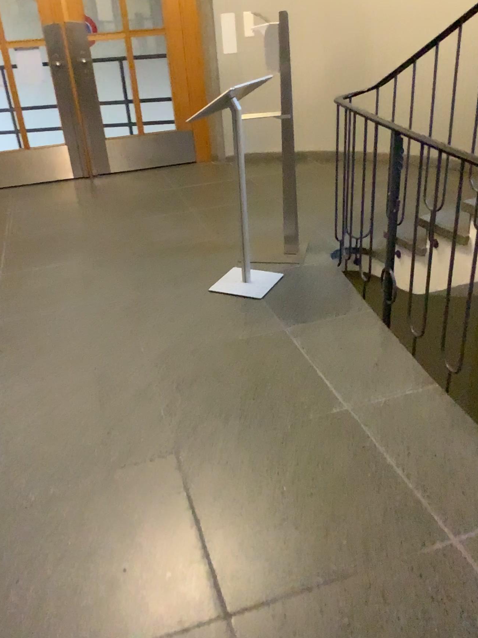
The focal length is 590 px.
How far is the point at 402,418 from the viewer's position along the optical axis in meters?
2.21

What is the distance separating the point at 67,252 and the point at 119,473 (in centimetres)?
226

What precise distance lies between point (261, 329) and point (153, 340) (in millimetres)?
525

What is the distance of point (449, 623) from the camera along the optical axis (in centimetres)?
149

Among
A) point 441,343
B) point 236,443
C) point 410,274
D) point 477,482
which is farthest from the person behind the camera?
point 410,274

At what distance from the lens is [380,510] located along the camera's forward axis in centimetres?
183

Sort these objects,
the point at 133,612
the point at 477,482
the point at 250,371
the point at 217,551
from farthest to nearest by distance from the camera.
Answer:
the point at 250,371
the point at 477,482
the point at 217,551
the point at 133,612

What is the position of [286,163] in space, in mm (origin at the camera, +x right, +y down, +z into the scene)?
(277, -913, 3428)

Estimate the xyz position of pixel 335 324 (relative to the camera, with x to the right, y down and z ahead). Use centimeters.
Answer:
(47, 3, 285)

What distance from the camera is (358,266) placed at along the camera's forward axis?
3449 millimetres

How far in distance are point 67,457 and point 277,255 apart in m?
1.93

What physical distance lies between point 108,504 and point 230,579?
496 millimetres

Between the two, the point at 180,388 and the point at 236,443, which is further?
the point at 180,388

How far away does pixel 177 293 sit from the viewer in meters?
3.27

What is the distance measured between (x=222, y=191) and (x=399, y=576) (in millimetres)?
3765

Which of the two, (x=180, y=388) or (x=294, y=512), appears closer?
(x=294, y=512)

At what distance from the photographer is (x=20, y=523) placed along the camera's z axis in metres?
1.87

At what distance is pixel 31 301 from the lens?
3306 millimetres

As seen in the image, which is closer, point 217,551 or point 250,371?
point 217,551

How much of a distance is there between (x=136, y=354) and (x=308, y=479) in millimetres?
1110

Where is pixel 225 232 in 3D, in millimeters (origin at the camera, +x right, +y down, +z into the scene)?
(-96, -599, 4068)

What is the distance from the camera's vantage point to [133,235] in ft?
13.5

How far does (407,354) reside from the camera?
8.37 feet
